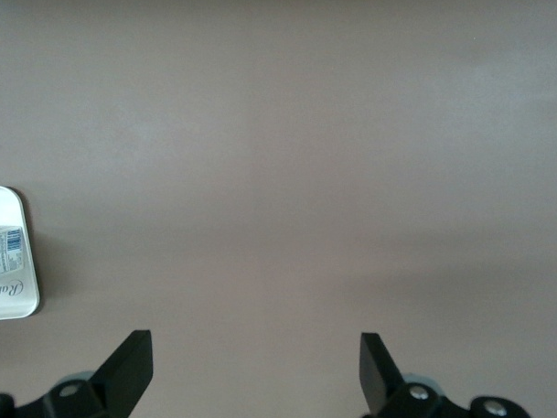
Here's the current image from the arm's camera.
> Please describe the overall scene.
The photo shows a mostly bare, greyish-beige surface with soft reflections. A white object with rounded corners and a printed label is partly visible at the left edge. Two dark gripper fingers extend into view from the bottom of the photo.
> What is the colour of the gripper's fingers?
Black
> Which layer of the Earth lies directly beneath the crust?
The mantle lies directly beneath the Earth's crust.
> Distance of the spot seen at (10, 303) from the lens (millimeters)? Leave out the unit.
587
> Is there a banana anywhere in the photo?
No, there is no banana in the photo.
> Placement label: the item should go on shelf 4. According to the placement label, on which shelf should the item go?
The item should go on shelf 4.
